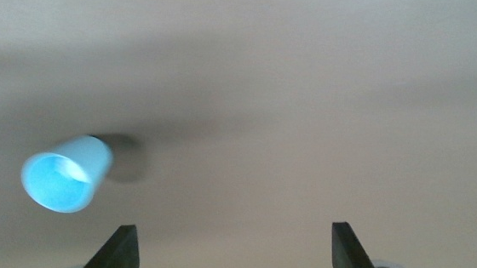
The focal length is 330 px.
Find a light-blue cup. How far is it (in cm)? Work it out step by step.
Location: (62, 178)
Edge pixels: (58, 146), (83, 207)
Size in the image = sqrt((83 - 58)**2 + (207 - 146)**2) = 66 px
Real size ~ 8.0 cm
Distance from the camera = focal length * real size / size in the image = 330 * 8.0 / 66 = 40.0 cm
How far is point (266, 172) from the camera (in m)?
0.47
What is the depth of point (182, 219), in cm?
49.3
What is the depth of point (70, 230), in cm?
50.0
